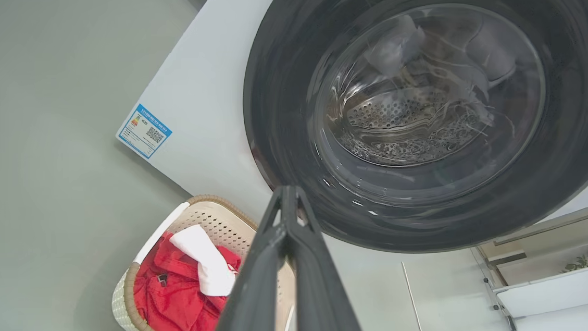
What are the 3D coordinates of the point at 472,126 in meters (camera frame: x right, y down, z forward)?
(0.262, -0.057, 0.381)

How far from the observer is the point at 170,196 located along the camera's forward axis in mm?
558

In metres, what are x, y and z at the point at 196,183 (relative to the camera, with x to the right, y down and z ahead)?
(-0.206, 0.039, 0.526)

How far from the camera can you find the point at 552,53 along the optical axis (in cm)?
27.9

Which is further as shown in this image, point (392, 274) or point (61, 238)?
point (392, 274)

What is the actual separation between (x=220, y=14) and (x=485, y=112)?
38.4 cm

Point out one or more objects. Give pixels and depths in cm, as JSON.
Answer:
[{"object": "basket", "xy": [216, 223], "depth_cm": 46.5}]

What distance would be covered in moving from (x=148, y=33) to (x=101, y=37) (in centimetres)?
15.4

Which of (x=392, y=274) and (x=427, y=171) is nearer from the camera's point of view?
(x=427, y=171)

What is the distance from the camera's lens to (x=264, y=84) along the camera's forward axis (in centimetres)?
35.3

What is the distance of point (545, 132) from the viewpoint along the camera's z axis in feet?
1.08

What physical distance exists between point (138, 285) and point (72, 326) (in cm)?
10.3

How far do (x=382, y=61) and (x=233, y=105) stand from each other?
0.736 ft

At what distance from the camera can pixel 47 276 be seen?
340 mm

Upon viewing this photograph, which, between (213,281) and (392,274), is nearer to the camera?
(213,281)

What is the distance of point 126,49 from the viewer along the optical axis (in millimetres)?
640

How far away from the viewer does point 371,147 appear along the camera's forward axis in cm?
44.5

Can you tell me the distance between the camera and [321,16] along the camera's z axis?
0.30 meters
